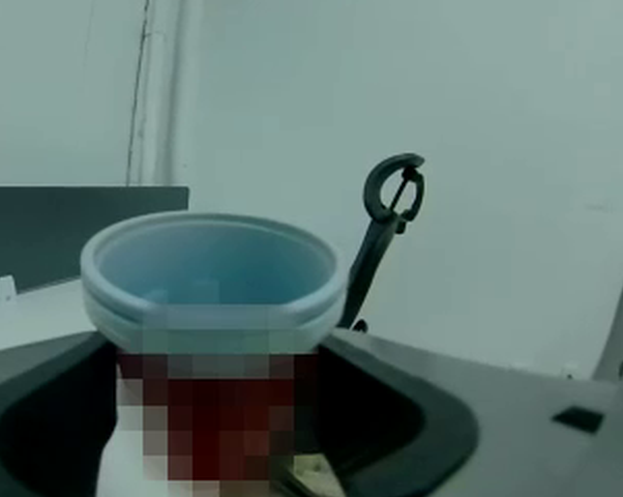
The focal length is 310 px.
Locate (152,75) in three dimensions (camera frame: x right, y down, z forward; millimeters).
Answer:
(-515, -581, 850)

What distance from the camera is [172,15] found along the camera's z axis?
3.013 feet

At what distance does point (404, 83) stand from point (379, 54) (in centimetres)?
14.7

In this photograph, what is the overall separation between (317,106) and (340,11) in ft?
1.365

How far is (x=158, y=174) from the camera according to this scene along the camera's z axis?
1063 millimetres

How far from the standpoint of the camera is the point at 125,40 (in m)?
0.758

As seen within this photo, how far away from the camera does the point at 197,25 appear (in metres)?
1.018

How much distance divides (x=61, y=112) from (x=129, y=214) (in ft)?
1.178

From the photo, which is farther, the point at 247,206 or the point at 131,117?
the point at 247,206

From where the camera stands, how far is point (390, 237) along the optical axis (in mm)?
655

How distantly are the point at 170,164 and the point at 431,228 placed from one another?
1032 mm

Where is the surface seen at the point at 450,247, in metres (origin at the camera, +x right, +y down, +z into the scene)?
(0.529, 0.008, 1.237)

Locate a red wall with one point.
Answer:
(226,427)

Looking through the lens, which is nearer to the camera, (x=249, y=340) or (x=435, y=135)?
(x=249, y=340)

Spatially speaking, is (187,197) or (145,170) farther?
(187,197)

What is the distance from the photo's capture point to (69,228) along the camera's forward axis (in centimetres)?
60.2

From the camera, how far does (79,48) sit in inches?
23.40

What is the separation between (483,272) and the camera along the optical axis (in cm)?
124.6
